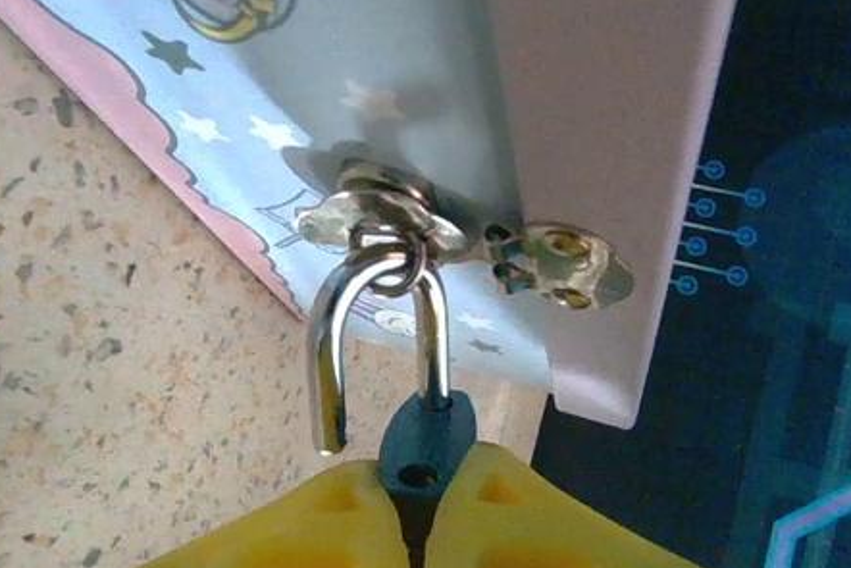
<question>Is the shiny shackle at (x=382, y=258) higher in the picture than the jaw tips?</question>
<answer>yes</answer>
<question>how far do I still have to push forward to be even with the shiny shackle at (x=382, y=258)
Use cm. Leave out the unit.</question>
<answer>0.7</answer>
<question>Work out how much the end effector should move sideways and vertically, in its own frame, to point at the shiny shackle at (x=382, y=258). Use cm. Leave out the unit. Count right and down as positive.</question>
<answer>-0.4, -3.1</answer>
